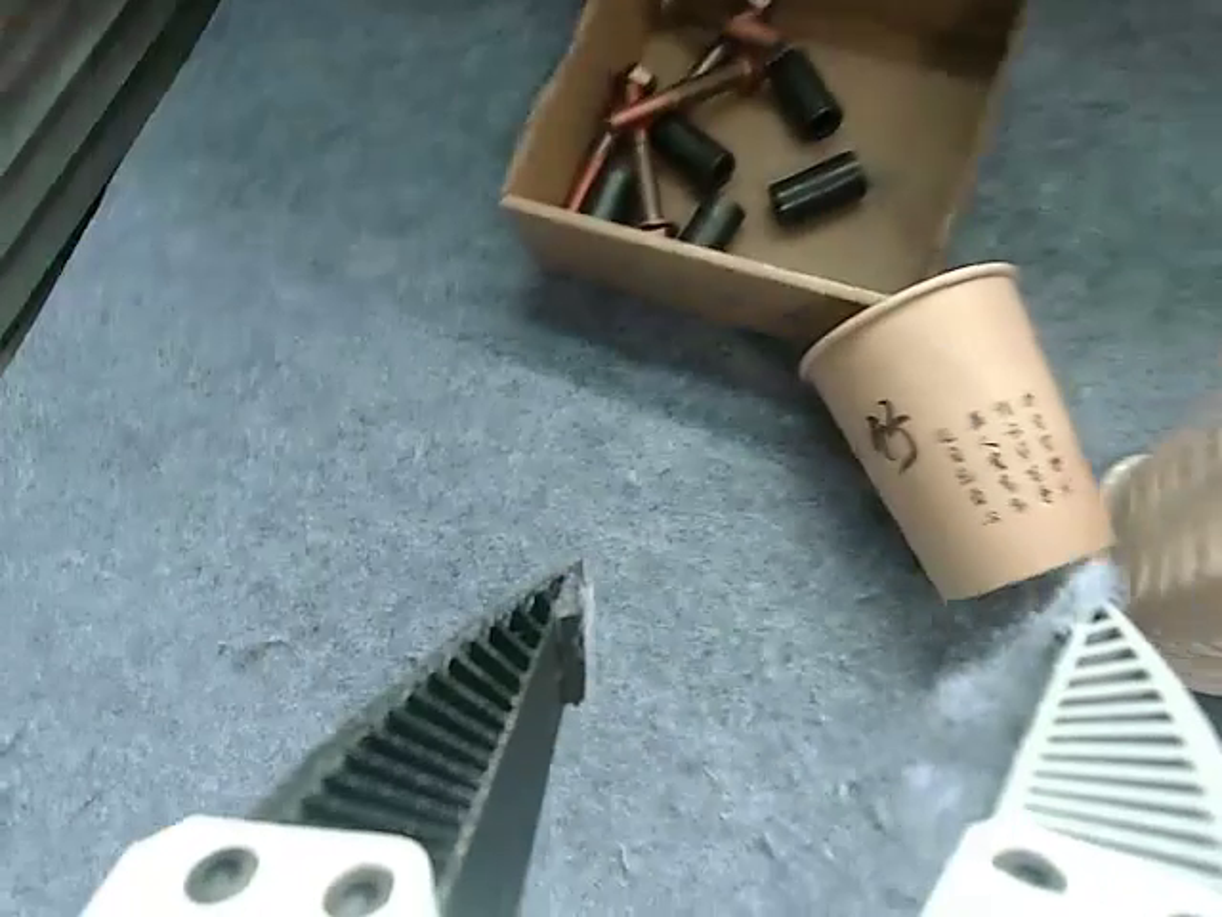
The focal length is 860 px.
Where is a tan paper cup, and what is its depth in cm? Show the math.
Pixel: (936, 383)
Edge pixels: (897, 294), (1008, 583)
Span in the image = sqrt((1008 - 897)**2 + (583 - 294)**2) = 310 px
Actual span ~ 8.6 cm
Distance = focal length * actual span / span in the image = 860 * 8.6 / 310 = 23.9 cm
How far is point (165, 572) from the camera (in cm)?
36.0
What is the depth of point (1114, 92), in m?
0.334
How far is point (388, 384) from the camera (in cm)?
36.3
